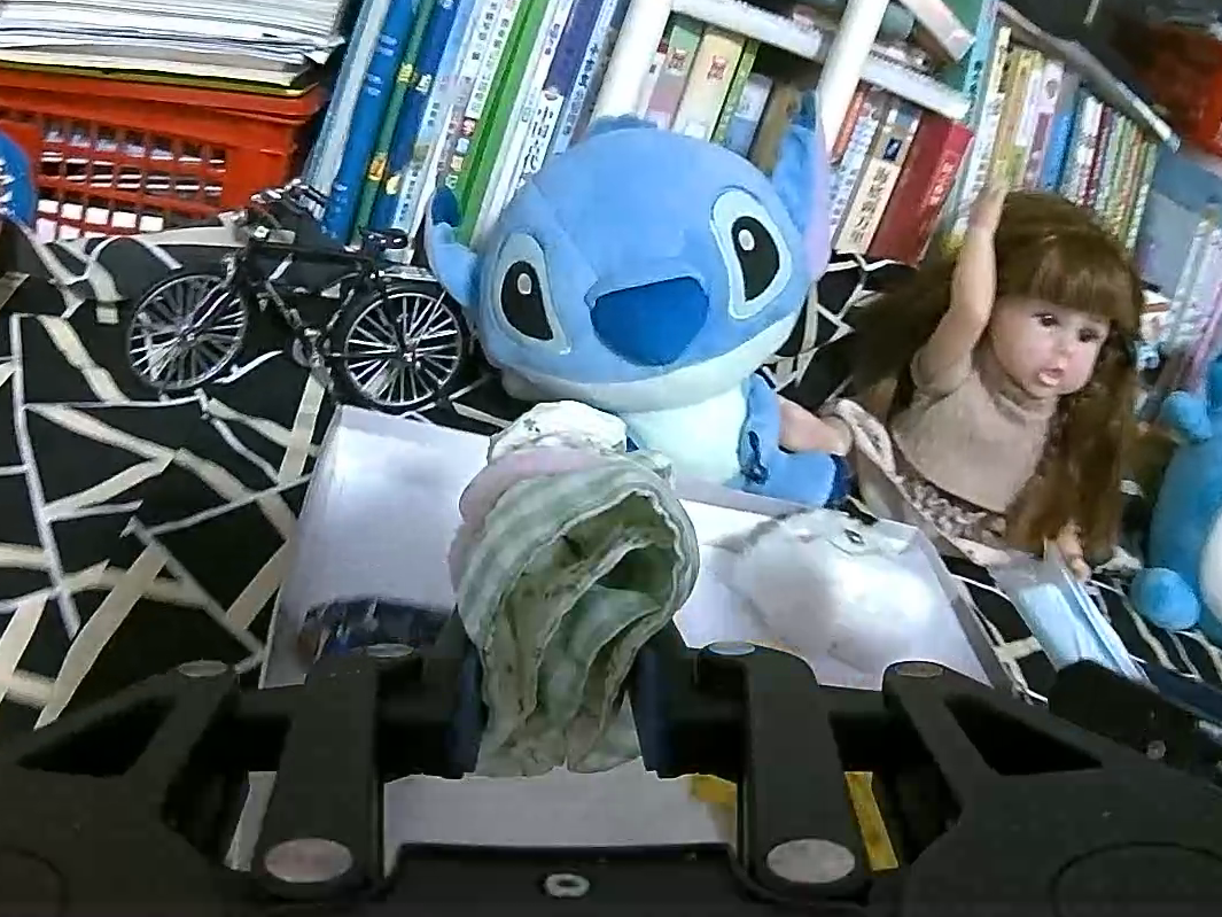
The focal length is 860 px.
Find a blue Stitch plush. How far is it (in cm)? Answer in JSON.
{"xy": [637, 280], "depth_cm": 33.4}
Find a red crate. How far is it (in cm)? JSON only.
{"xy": [121, 156], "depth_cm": 37.6}
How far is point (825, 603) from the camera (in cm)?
35.8
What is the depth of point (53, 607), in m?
0.253
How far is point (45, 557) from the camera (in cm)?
27.0
